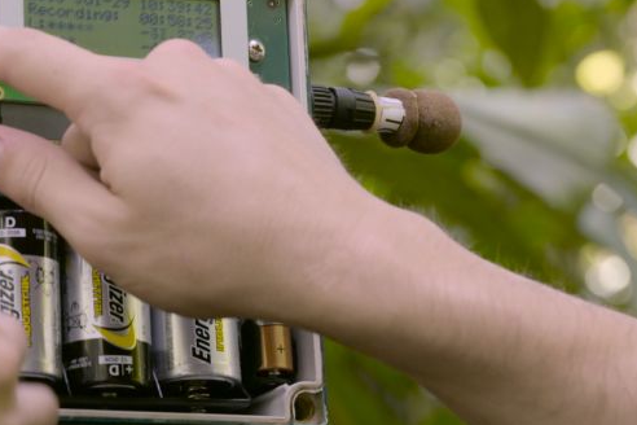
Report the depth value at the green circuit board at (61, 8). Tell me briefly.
Roughly 82.4 centimetres.
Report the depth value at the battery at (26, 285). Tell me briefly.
Roughly 79.0 centimetres.
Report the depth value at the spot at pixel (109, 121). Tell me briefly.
Roughly 73.0 centimetres.
